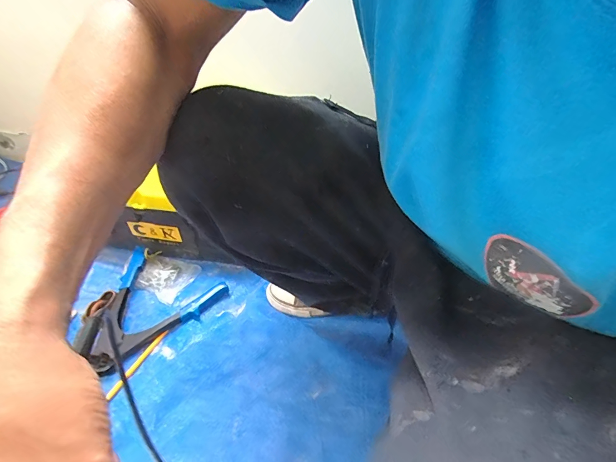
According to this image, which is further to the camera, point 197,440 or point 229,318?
point 229,318

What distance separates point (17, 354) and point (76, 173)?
10.1 centimetres

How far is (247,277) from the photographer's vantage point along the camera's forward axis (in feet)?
2.316

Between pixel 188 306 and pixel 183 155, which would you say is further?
pixel 188 306

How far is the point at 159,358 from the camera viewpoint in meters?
0.589

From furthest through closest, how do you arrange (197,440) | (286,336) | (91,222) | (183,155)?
(286,336) > (197,440) > (183,155) > (91,222)

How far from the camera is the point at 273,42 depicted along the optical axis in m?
0.378

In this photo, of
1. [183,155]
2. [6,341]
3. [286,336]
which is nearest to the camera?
[6,341]

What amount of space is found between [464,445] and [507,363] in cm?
7.2

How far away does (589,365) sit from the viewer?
20.7 cm

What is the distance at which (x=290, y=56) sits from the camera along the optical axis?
15.98 inches

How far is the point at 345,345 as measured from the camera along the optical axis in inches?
23.39

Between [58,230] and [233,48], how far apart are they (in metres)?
0.243

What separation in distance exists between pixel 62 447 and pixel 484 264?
0.272 m

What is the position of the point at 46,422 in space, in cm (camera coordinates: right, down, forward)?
(-11.8, 8.6, 15.9)

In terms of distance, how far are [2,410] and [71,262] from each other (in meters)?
0.075

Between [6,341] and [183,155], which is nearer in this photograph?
[6,341]

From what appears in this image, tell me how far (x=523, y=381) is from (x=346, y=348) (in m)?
0.409

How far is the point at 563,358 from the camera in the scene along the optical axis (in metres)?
0.216

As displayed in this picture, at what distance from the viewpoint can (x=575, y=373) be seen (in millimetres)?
202

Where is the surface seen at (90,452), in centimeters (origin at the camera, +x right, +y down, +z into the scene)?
(-10.5, 10.7, 17.0)

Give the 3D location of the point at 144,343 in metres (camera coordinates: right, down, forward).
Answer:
(-0.276, 0.189, 0.595)

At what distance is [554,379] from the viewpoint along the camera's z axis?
19.9 cm
